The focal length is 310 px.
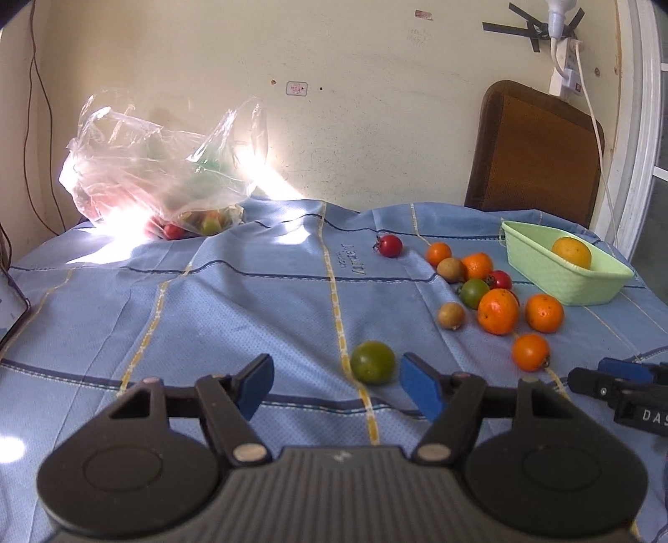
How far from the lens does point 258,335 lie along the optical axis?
20.2 centimetres

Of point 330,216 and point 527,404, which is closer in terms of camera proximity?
point 527,404

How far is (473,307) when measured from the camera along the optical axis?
268 mm

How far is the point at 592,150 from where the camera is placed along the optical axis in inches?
18.49

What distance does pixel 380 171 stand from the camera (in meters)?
0.504

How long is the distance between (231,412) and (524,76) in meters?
0.665

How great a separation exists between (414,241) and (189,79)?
45.1 centimetres

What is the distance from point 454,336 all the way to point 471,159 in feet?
1.335

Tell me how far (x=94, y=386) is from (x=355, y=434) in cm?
17.0

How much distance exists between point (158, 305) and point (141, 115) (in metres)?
0.405

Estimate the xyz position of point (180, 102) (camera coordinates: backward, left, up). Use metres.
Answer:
(-0.400, 0.268, 0.307)

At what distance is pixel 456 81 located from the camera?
42.4 cm

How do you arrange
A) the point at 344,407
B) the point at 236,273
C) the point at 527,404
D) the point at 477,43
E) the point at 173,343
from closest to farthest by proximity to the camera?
the point at 527,404 → the point at 344,407 → the point at 173,343 → the point at 236,273 → the point at 477,43

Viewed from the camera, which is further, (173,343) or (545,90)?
(545,90)

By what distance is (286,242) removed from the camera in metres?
0.371

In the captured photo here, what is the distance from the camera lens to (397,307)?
0.266 metres

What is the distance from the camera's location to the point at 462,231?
47.9 centimetres

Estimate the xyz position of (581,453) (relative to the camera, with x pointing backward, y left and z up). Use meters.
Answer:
(-0.045, -0.052, -0.036)

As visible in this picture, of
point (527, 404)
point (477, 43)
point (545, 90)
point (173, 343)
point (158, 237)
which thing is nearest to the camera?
point (527, 404)

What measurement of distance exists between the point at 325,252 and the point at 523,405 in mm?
300

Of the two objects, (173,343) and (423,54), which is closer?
(173,343)

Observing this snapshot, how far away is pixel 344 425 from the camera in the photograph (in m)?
0.159

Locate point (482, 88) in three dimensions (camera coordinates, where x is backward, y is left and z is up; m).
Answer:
(-0.429, -0.251, 0.354)
